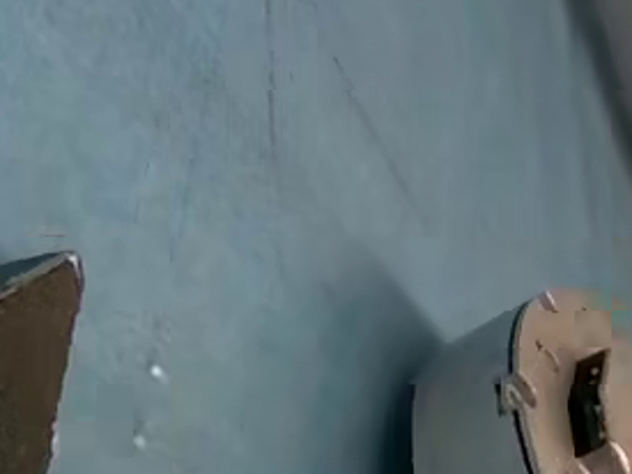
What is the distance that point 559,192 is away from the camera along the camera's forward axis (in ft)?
1.31

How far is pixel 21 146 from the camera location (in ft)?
0.36

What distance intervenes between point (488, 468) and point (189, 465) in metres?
0.06

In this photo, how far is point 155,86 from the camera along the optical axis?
0.456ft

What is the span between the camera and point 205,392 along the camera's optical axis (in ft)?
0.45

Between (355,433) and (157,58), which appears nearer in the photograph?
(157,58)

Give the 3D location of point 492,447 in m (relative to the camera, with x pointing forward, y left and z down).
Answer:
(0.158, -0.030, 0.036)

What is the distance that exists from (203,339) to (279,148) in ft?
0.16

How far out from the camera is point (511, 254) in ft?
1.04

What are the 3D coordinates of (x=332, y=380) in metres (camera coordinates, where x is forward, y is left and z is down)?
(0.175, -0.003, 0.028)

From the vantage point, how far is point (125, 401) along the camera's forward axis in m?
0.12

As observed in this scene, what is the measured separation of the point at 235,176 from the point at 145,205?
28 millimetres

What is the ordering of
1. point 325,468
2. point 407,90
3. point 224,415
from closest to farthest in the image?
point 224,415 < point 325,468 < point 407,90

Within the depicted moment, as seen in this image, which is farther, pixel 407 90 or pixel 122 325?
pixel 407 90

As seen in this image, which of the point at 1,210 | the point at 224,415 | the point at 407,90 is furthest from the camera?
the point at 407,90

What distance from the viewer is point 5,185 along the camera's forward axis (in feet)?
0.35

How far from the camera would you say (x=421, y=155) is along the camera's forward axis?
0.25 m

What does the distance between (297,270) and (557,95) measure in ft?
0.96

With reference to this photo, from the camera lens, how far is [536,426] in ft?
0.51

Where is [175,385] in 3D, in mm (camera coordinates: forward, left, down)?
(130, 20, 21)

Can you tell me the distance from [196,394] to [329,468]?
0.04 m

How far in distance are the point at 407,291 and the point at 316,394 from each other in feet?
0.20

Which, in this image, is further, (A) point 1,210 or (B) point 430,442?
(B) point 430,442
